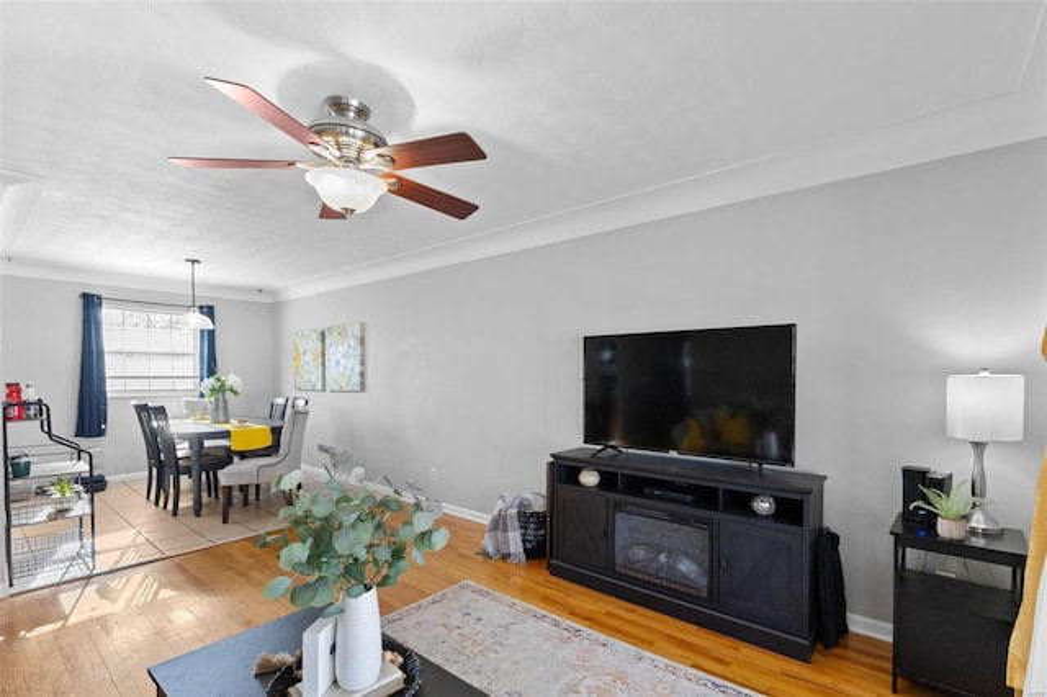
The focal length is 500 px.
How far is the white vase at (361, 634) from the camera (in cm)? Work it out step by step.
Edge pixels: (359, 595), (359, 692)
Actual span ≈ 26.8 cm
Span in the image = 692 − 595 = 97 px
Depth = focal length × actual span / span in the image = 500 × 26.8 / 97 = 138.1 cm
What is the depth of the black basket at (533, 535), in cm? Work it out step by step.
Edge pixels: (531, 511), (531, 560)
Actual span ≈ 35.5 cm
Span in the image = 560 − 511 = 49 px
Depth = focal length × actual span / span in the image = 500 × 35.5 / 49 = 362.2 cm
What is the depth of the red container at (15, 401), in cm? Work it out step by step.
Edge pixels: (15, 382), (15, 420)
Actual span ≈ 25.4 cm
Span in the image = 420 − 382 = 38 px
Depth = focal length × actual span / span in the image = 500 × 25.4 / 38 = 334.2 cm
